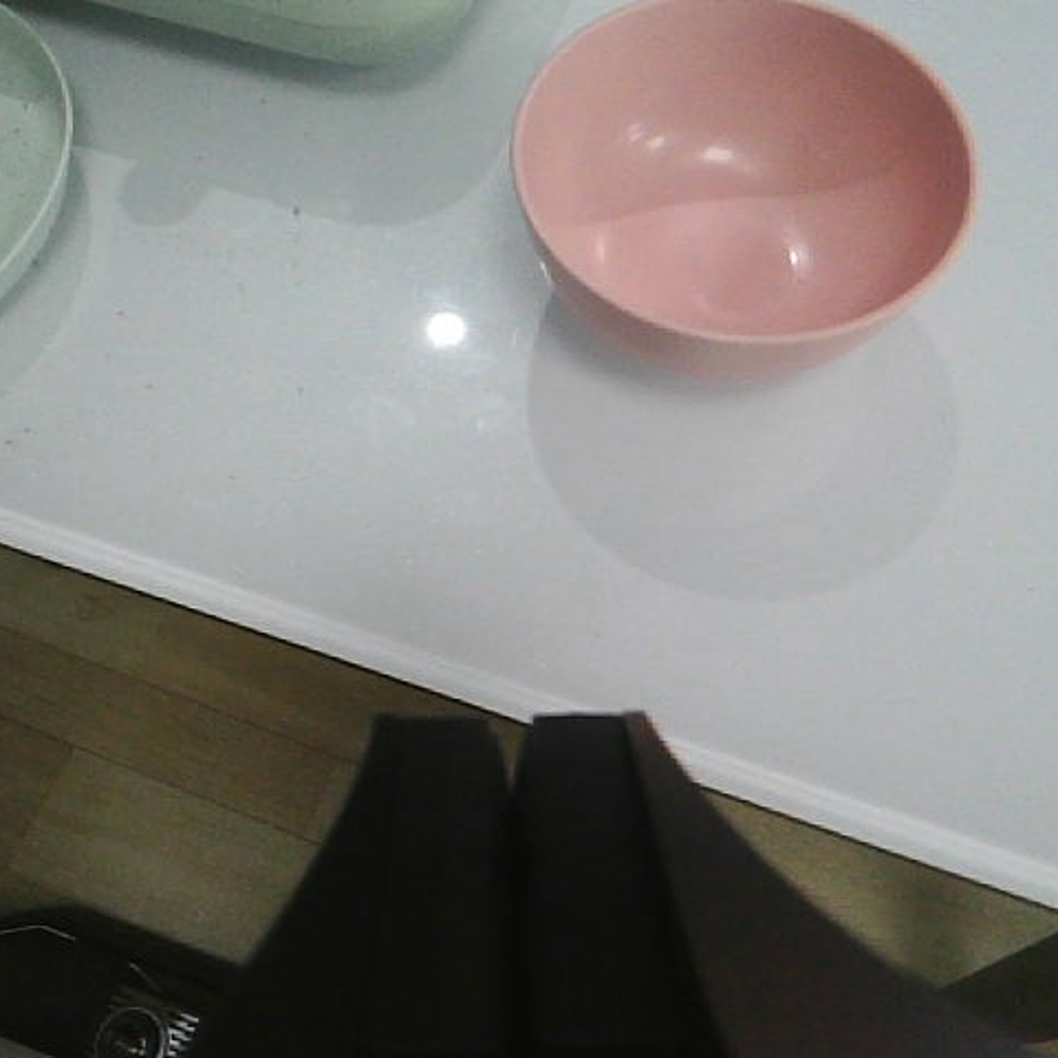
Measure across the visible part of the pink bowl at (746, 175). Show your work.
Physical size ≈ 12.8 cm
Edge pixels: (519, 188), (973, 188)
Size in pixels = 973 - 519 = 454 px
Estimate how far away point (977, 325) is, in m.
0.361
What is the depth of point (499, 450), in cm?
34.3
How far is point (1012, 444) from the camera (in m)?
0.342
